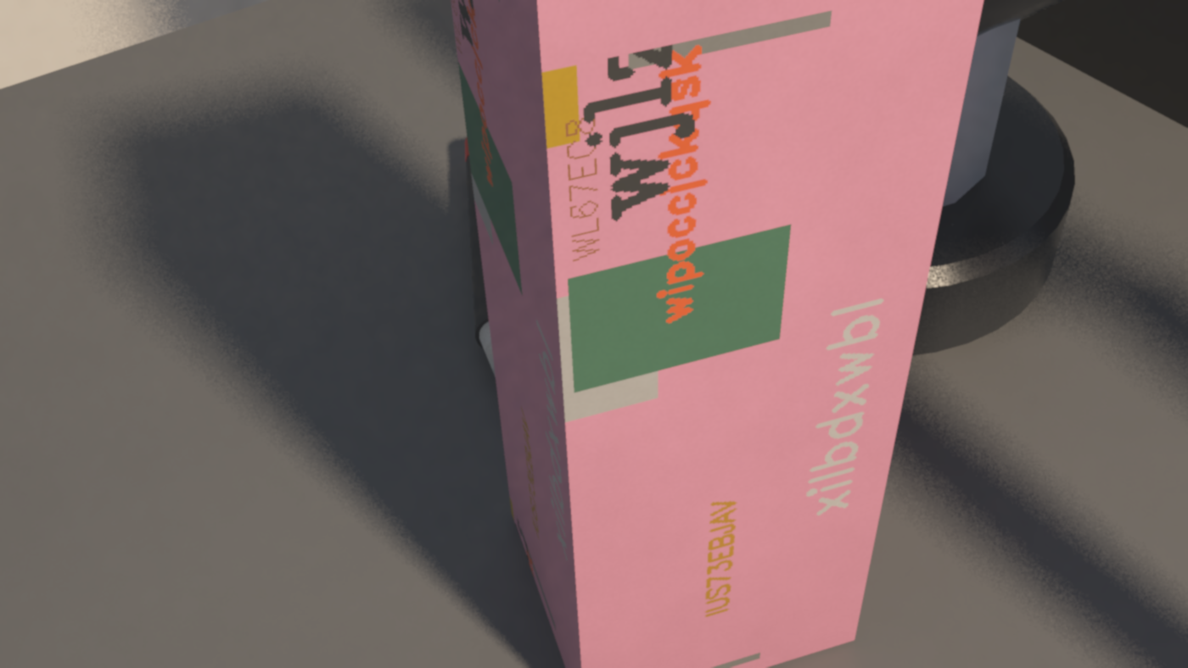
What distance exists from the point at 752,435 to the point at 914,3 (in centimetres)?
9.4

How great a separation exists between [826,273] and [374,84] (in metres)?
0.299

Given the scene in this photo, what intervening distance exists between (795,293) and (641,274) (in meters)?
0.032

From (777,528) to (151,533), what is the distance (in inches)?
6.82

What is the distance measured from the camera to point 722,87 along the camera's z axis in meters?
0.205

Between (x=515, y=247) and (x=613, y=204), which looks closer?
(x=613, y=204)

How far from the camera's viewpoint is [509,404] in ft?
1.038

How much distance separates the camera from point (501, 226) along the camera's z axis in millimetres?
262

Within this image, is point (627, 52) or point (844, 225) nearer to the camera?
point (627, 52)

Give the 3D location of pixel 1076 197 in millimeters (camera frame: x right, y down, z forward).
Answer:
(156, -44, 450)

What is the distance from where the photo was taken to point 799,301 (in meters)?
0.244

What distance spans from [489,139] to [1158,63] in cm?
30.8

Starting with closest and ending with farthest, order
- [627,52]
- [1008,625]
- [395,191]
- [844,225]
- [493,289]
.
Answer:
[627,52] < [844,225] < [493,289] < [1008,625] < [395,191]

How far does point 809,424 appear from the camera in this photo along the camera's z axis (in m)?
0.271

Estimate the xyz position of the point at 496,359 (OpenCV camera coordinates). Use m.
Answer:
(-0.022, 0.006, 0.319)

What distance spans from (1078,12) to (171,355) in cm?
32.5

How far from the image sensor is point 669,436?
0.259 metres

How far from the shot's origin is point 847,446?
11.02 inches

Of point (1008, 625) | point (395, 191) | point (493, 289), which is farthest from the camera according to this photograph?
point (395, 191)

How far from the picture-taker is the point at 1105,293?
1.377 feet

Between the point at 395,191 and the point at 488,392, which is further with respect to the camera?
the point at 395,191

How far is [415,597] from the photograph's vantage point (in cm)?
35.2

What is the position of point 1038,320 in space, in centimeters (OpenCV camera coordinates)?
(13.2, -0.4, 41.3)
